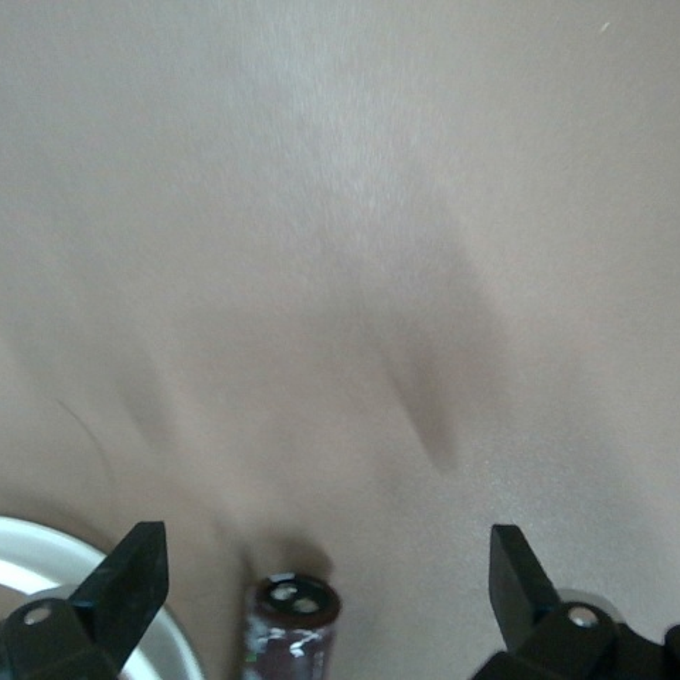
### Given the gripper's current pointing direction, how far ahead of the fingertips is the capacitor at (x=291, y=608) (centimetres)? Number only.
0.6

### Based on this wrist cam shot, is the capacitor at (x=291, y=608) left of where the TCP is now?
yes

